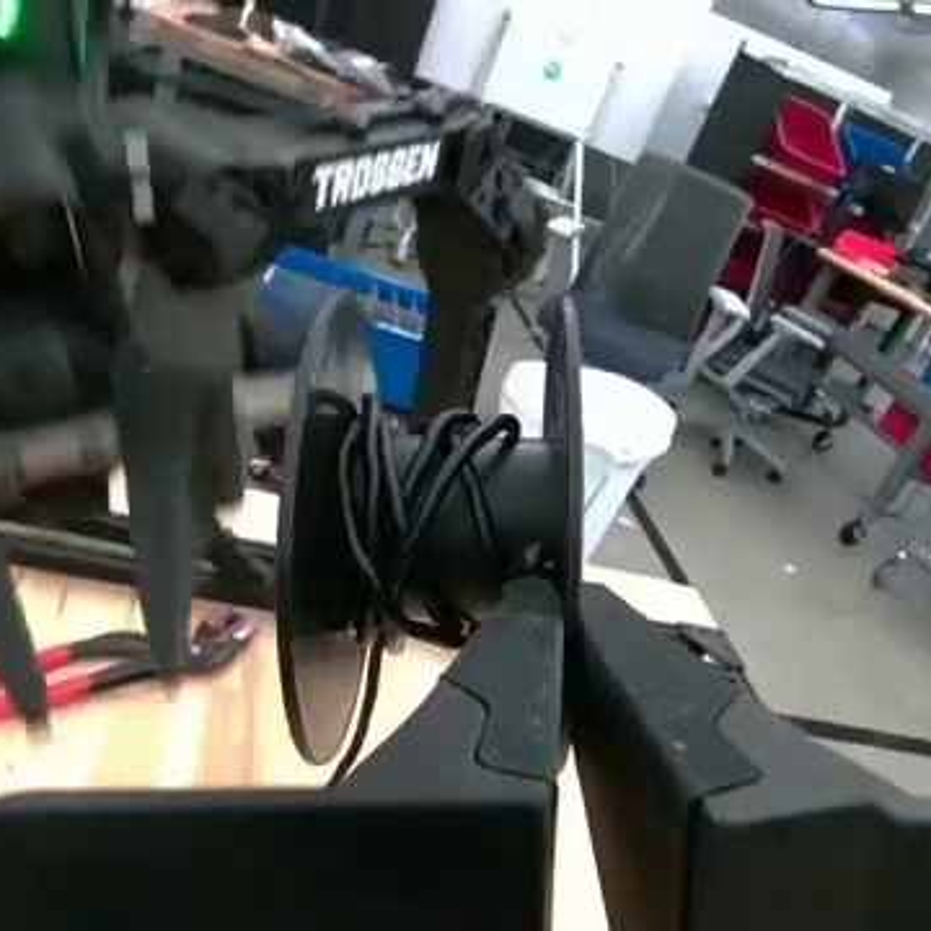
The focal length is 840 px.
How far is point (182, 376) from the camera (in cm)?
21.9
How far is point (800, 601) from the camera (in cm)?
289.1
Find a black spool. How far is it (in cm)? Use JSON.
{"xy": [508, 539], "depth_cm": 12.4}
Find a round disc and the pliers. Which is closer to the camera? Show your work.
Round disc: at (316, 596), depth ≈ 11.7 cm
Pliers: at (218, 642), depth ≈ 65.0 cm
Depths: 11.7 < 65.0
Closer to the camera: round disc
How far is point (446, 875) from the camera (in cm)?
3.5
